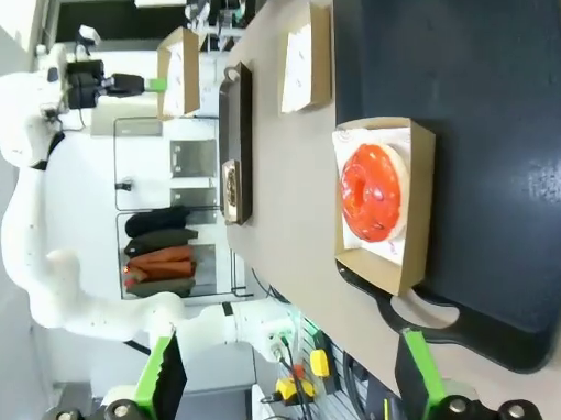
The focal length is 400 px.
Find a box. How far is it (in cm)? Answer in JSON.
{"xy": [383, 271], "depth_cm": 37.2}
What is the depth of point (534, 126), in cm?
21.5
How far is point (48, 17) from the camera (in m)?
3.662
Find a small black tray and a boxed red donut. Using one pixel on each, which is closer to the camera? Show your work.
Small black tray: pixel (453, 45), depth ≈ 27.4 cm
Boxed red donut: pixel (383, 153), depth ≈ 33.4 cm
Comparison: 27.4 < 33.4
Closer: small black tray
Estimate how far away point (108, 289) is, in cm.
414.1
